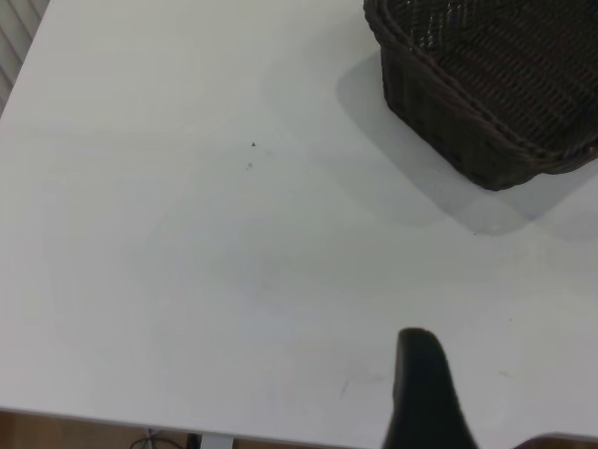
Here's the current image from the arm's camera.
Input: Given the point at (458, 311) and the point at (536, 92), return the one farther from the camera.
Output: point at (536, 92)
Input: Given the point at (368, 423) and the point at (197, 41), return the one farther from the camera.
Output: point at (197, 41)
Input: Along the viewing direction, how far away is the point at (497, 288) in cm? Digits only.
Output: 45.2
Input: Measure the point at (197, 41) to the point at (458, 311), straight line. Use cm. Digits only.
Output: 33.5
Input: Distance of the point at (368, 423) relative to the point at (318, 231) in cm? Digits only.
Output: 14.8
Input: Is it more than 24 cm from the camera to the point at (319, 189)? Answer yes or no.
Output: Yes.
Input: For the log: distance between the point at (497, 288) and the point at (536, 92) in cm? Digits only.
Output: 19.5
